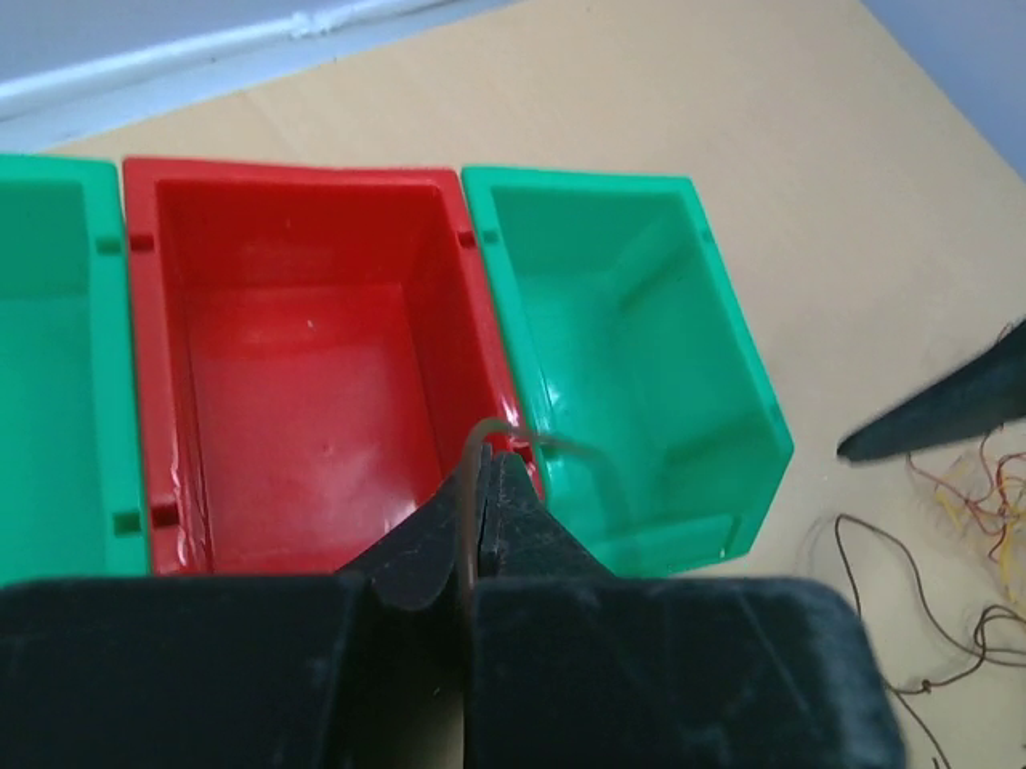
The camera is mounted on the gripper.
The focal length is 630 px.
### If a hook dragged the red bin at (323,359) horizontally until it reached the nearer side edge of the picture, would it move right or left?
Left.

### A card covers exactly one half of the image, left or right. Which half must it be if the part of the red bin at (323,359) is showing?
Right.

